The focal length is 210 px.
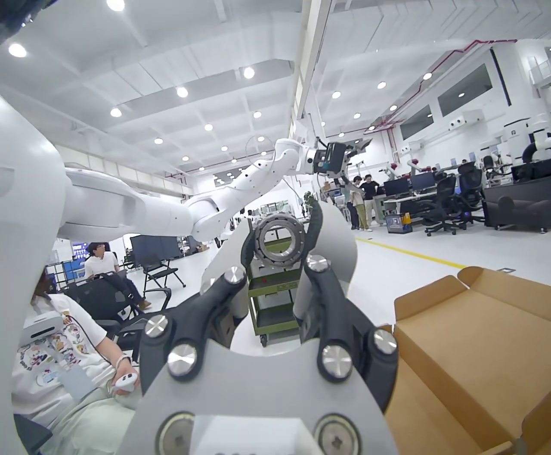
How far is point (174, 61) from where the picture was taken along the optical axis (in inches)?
137.79

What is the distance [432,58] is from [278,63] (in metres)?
3.476

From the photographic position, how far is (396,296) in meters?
1.855

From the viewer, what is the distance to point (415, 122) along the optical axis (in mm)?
6125

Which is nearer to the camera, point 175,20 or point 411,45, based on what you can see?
point 175,20

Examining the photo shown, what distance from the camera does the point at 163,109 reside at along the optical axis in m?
4.589

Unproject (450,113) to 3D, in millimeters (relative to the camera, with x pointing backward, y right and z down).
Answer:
(-5140, 5007, -2837)

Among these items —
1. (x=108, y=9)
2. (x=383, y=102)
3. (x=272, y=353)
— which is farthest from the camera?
(x=383, y=102)

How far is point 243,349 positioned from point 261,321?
0.822 feet

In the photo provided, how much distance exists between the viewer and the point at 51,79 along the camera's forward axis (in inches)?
124.39

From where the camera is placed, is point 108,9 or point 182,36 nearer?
point 108,9

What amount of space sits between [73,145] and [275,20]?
210.06 inches

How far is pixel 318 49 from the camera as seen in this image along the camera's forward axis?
3.275 meters

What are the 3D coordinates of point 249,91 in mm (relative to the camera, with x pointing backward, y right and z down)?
(-4677, -390, -2898)

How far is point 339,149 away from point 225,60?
4325mm

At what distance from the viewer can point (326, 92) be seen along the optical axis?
16.219ft

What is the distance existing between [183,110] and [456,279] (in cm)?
565.0

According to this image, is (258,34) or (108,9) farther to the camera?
(258,34)

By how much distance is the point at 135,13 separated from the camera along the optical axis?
2.627 meters

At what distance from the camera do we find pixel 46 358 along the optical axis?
1.911 feet

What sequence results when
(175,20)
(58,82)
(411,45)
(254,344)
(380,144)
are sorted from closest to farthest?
(254,344) < (175,20) < (58,82) < (411,45) < (380,144)

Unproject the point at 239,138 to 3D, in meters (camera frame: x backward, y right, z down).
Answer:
(-6.549, -0.851, -2.546)

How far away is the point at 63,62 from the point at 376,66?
5789 millimetres
